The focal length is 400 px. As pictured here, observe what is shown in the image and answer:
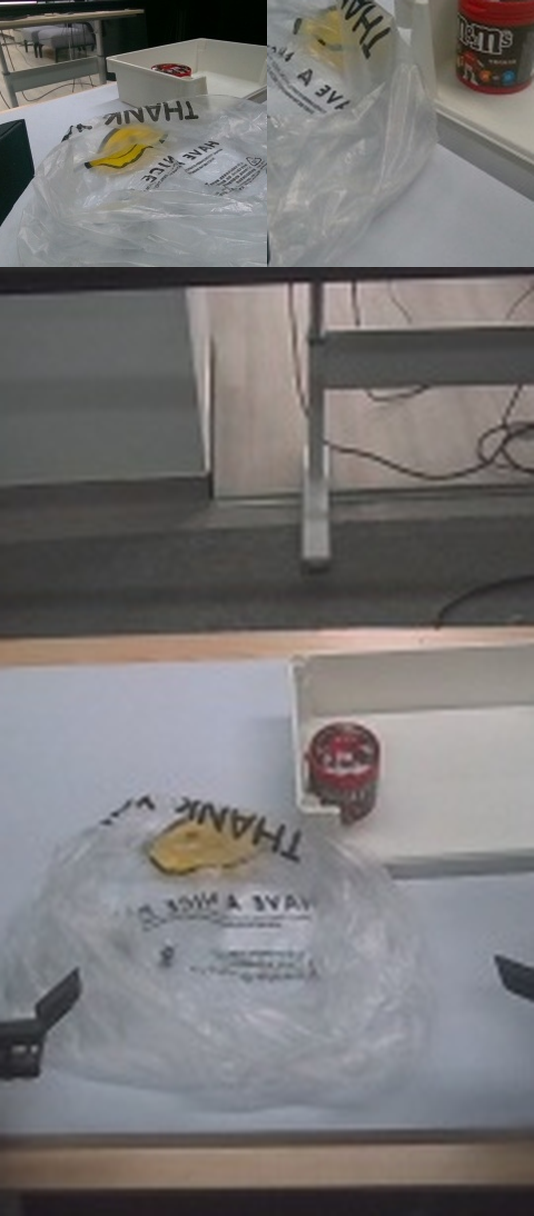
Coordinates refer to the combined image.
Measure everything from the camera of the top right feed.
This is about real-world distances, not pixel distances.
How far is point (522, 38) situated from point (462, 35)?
0.044m

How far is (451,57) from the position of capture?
34.0 cm

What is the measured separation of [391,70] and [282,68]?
123 mm

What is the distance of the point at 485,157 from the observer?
0.243 m

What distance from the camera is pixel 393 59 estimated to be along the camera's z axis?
254 millimetres

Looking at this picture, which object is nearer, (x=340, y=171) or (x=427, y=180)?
(x=340, y=171)

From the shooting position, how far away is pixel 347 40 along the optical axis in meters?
0.322

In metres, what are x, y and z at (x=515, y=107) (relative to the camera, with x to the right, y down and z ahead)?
(0.086, -0.019, 0.294)

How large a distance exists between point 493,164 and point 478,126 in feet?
0.083

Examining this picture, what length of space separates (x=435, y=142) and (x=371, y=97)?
0.048 meters

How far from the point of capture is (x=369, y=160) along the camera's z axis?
0.211m

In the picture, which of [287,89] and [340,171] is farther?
[287,89]

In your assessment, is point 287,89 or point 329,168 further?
point 287,89

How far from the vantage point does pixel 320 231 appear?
0.610ft

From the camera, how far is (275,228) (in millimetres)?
188

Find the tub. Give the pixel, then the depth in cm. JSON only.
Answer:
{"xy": [504, 29], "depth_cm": 27.0}

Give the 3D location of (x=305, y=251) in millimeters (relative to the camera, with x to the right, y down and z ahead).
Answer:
(-43, 54, 177)

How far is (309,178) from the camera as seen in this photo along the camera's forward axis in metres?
0.208
